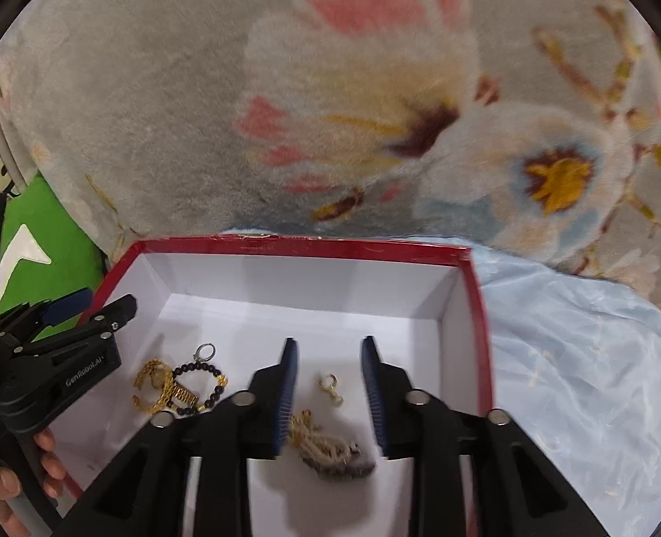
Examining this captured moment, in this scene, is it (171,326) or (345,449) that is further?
(171,326)

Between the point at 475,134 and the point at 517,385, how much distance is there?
0.658 feet

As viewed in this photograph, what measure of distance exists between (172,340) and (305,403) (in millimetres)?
167

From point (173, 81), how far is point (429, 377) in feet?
1.042

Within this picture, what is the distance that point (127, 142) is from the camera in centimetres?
19.6

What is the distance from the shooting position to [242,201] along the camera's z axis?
0.842ft

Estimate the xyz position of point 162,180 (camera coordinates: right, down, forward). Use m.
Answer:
(-0.173, -0.093, 0.235)

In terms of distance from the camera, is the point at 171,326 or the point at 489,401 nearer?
the point at 489,401

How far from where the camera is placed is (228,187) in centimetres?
24.2

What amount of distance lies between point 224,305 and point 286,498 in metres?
0.206

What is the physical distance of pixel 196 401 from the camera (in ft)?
0.676

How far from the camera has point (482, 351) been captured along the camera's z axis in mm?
129

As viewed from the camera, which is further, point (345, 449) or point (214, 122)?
point (214, 122)

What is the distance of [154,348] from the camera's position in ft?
0.828

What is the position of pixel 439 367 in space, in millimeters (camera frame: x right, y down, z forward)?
(92, 82, 207)

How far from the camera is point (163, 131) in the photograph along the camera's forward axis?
0.625 feet

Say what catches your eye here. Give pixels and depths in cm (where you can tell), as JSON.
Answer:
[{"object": "small gold earring", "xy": [330, 387], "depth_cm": 20.8}, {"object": "bead bracelet", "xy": [204, 388]}, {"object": "silver ring", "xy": [206, 351]}]

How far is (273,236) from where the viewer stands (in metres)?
0.211
